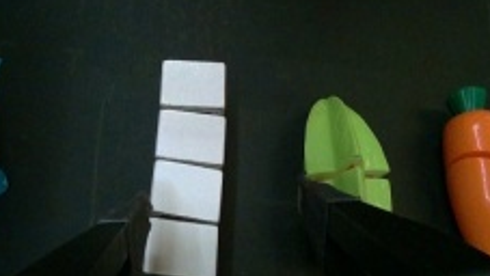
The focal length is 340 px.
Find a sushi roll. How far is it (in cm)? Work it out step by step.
Pixel: (186, 169)
Edges: (156, 167), (222, 172)
Size in pixels = sqrt((222 - 156)**2 + (172 - 167)**2) = 66 px
Actual size ~ 3.3 cm
Depth = focal length * actual size / size in pixels = 340 * 3.3 / 66 = 17.0 cm
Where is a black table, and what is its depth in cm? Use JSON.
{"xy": [268, 1], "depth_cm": 22.4}
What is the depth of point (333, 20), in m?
0.23
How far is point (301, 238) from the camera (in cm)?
19.6
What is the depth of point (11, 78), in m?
0.20
